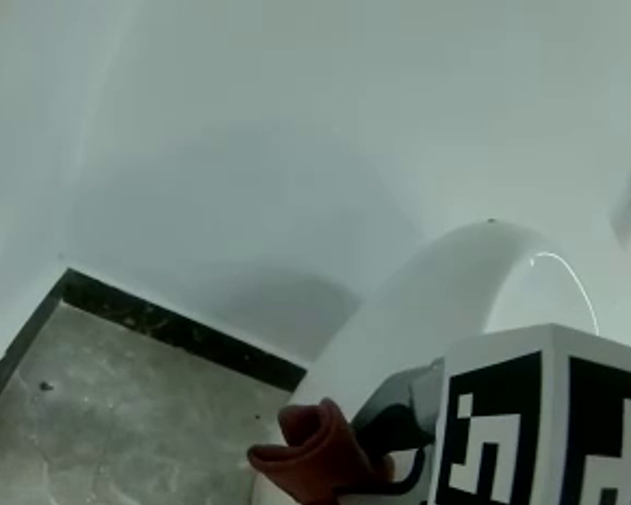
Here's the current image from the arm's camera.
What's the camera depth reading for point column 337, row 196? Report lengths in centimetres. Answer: 63.6 centimetres
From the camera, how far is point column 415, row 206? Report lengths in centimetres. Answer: 67.3 centimetres
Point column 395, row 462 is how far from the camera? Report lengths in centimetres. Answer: 21.9 centimetres
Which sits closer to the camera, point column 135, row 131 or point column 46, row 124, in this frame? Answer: point column 46, row 124
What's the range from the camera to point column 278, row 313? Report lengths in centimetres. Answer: 71.8 centimetres
